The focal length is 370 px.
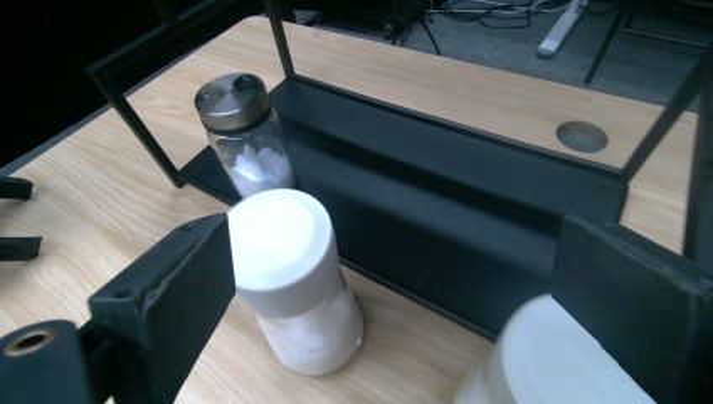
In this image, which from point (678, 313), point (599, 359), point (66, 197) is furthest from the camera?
point (66, 197)

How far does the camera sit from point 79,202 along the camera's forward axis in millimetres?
367

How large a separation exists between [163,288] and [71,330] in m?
0.013

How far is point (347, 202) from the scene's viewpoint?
1.053 ft

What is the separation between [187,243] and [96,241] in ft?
1.086

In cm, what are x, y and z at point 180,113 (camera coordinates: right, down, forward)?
(-21.5, -10.9, 44.6)

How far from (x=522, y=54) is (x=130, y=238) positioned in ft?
5.635

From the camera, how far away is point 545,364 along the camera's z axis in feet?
0.389

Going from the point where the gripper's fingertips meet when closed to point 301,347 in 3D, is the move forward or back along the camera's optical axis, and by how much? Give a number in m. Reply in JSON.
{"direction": "forward", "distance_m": 0.093}

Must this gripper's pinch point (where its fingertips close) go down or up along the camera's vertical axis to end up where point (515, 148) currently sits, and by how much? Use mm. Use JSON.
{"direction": "up", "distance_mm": 56}

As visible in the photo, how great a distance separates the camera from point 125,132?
0.432 m

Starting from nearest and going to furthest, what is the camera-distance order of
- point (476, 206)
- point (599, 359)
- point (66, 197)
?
point (599, 359) < point (476, 206) < point (66, 197)

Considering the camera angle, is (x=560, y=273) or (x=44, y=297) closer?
(x=560, y=273)

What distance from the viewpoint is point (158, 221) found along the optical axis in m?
0.342

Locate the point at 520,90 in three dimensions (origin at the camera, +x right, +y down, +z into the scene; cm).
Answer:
(18.9, -12.9, 41.8)

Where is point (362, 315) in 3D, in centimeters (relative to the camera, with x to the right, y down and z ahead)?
(0.4, 8.0, 25.7)

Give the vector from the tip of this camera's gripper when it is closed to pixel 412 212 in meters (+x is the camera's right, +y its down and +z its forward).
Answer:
(0.039, 0.002, 0.195)

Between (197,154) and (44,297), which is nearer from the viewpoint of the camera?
(44,297)

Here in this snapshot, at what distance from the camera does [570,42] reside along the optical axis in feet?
5.327

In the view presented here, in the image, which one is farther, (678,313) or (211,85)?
(211,85)

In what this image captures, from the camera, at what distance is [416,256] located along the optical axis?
281 mm

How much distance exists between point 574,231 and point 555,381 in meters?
0.060

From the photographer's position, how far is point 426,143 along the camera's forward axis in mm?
359

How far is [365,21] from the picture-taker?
1.830 m

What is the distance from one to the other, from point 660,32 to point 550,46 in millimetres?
513

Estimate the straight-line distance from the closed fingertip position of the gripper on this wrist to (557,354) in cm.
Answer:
7.3

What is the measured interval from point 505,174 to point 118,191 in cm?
37.8
